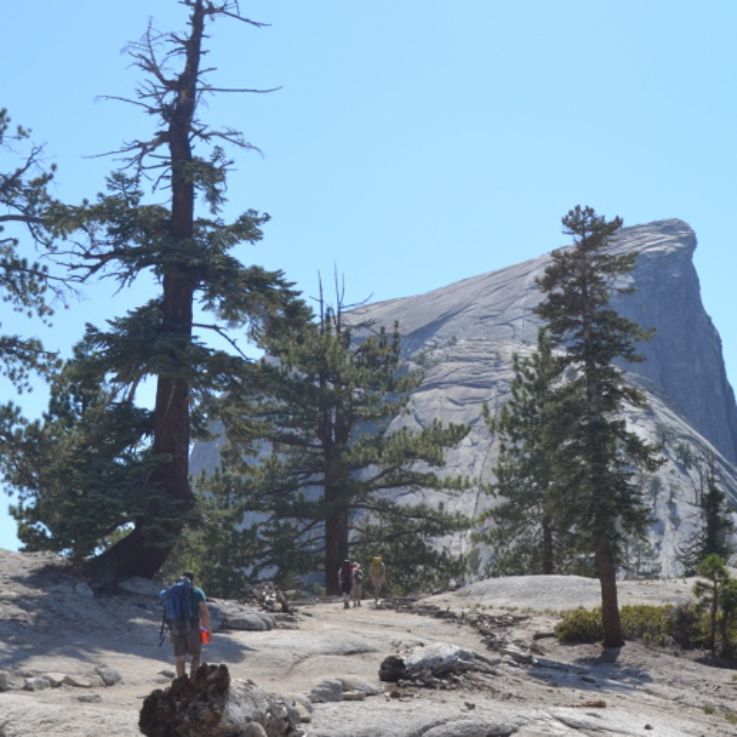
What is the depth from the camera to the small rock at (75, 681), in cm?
1344.5
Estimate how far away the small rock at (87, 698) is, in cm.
1252.7
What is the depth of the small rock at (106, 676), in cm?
1427.3
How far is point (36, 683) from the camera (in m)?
12.867
